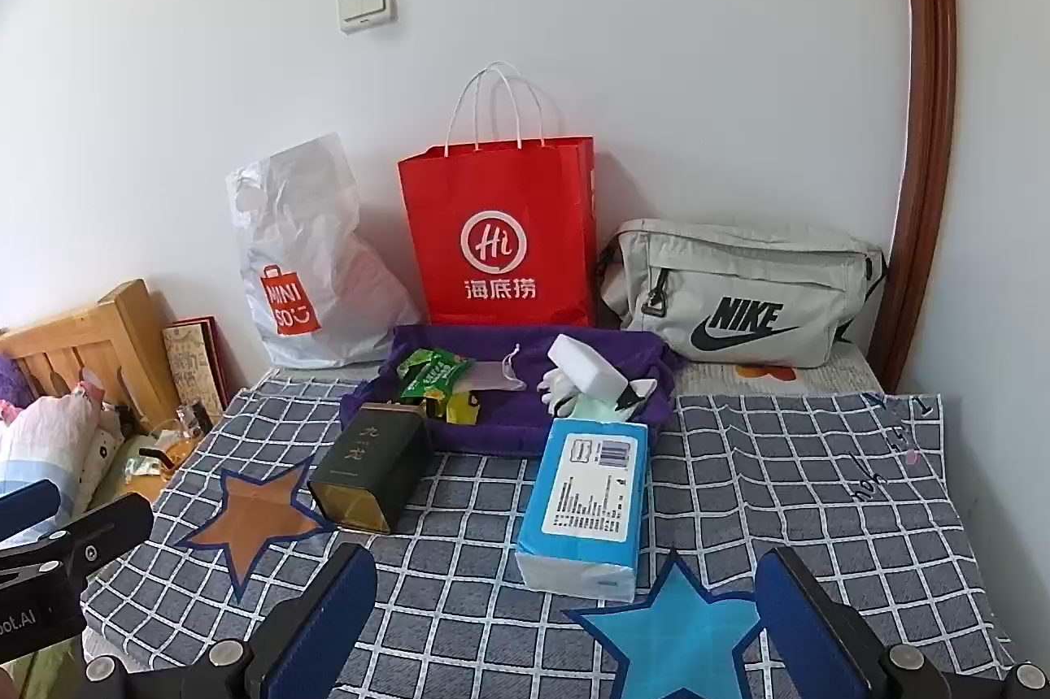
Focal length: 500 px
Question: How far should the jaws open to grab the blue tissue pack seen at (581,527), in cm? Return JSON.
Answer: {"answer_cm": 9.0}

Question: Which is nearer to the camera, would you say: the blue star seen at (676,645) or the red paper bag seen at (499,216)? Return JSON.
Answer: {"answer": "blue star"}

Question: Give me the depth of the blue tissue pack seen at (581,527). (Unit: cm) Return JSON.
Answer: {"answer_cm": 36.9}

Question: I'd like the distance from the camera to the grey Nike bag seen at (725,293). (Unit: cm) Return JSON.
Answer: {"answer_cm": 58.6}

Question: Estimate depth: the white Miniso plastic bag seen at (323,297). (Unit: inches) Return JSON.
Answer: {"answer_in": 22.5}

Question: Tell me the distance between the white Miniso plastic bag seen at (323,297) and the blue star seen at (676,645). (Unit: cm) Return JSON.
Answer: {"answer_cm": 55.5}

